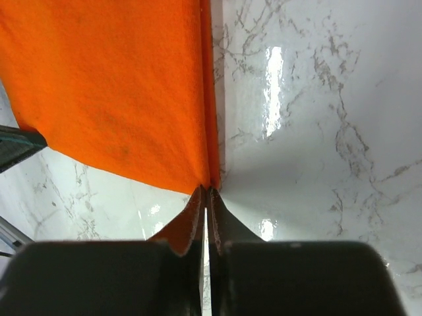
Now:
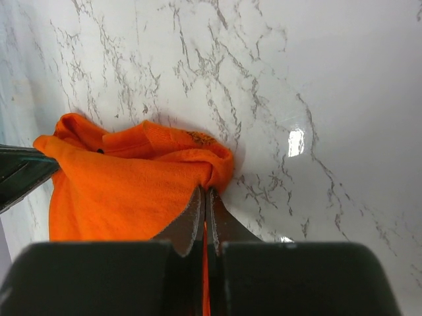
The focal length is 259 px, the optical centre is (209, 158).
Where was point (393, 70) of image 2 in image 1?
out of view
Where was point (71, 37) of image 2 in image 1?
out of view
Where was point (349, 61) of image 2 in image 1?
out of view
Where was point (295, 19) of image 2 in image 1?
out of view
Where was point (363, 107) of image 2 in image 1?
out of view
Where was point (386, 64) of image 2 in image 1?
out of view
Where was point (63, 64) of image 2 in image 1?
out of view
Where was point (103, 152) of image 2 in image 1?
out of view
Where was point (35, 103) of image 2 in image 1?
out of view
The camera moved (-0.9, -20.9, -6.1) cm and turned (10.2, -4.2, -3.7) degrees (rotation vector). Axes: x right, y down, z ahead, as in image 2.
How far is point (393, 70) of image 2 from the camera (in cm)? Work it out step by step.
Same point in image 1: out of view, so can't triangulate
Depth ~ 9.0 cm
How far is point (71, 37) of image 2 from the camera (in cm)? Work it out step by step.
Same point in image 1: out of view, so can't triangulate
Depth ~ 22.2 cm
